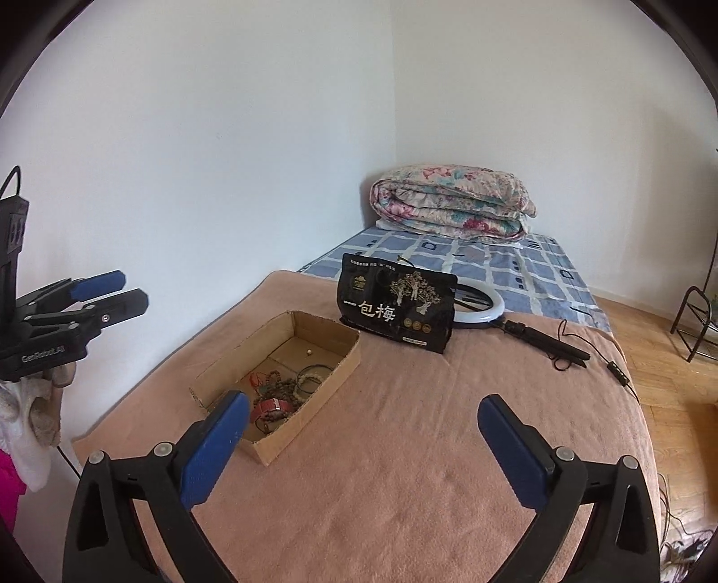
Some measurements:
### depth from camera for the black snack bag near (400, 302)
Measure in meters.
I'd say 0.516m.

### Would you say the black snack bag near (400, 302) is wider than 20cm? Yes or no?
no

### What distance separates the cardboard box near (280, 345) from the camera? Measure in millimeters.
The depth is 524mm.

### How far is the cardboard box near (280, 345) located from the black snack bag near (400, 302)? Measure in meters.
Around 0.245m.

